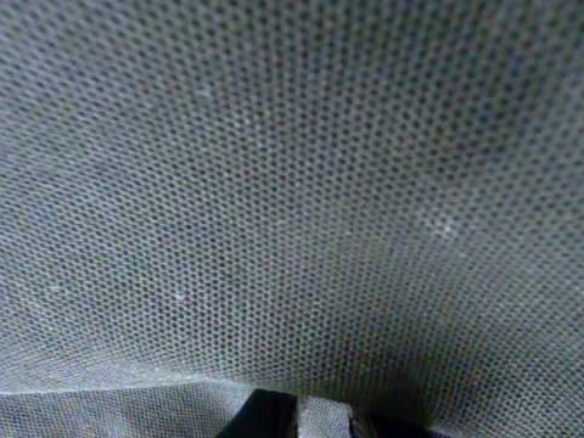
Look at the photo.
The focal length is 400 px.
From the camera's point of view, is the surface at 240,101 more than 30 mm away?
Yes.
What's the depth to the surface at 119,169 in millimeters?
About 69 mm.
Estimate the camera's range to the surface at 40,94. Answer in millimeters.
About 65 mm.
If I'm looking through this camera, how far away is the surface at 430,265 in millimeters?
About 65 mm.
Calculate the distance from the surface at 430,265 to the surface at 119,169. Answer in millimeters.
About 55 mm.
